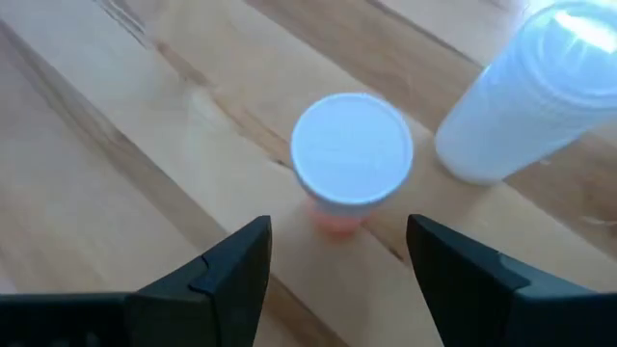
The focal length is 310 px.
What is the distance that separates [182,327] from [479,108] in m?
0.098

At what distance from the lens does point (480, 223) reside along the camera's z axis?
0.413 ft

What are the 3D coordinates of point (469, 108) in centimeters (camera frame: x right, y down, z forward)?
(5.2, -2.2, 10.3)

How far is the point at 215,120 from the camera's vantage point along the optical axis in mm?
141

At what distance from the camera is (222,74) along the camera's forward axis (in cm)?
14.8

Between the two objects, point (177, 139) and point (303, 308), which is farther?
point (177, 139)

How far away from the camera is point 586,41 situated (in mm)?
75

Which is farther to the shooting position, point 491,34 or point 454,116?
point 491,34

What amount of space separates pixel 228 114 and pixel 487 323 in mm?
122

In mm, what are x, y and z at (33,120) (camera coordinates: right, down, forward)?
(-128, -24, 141)

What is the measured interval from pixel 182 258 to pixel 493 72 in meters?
0.125

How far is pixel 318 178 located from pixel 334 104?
18 mm

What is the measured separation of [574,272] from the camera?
0.120m

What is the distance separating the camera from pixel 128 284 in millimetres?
118

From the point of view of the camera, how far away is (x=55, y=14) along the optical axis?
159 mm

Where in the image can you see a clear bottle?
[540,87]

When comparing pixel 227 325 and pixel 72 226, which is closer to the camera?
pixel 227 325

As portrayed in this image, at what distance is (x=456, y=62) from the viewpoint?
150mm

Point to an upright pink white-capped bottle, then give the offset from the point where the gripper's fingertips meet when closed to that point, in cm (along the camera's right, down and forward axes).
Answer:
[352, 154], offset (-0.2, -2.2, -4.2)
